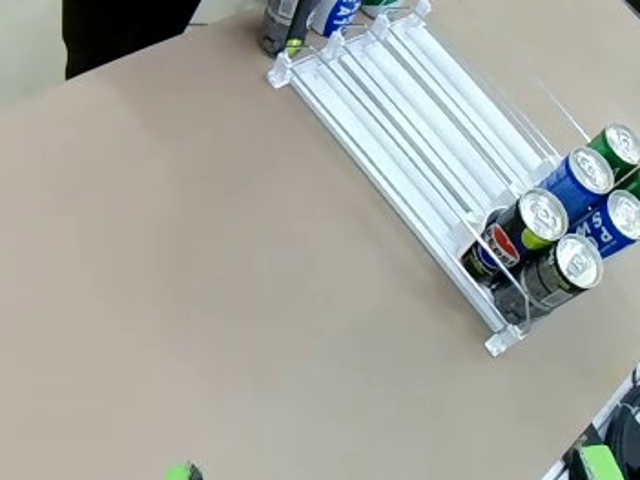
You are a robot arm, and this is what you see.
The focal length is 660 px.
Estimate the true distance between the spot at (557, 438) and the spot at (354, 245).
Around 28.3 centimetres, point to point.

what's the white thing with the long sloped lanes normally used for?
it's normally used to hold drinks in rows and let them slide forward to the front.

Which one is less deep in the scene, the spot at (354, 245) or the spot at (378, 61)?
the spot at (354, 245)

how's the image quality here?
bright but a bit soft and blurry

Camera distance of the rack at (394, 86)?
74.3 centimetres, roughly.

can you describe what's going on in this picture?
a white rack with several lanes sits on a plain beige tabletop, with a group of drink cans at one end. a few more containers are partly visible by the other end, and bits of bright green show at the bottom of the frame. most of the table is empty.

How far is the rack at (394, 86) located from the spot at (276, 309)?
Roughly 31.0 centimetres.

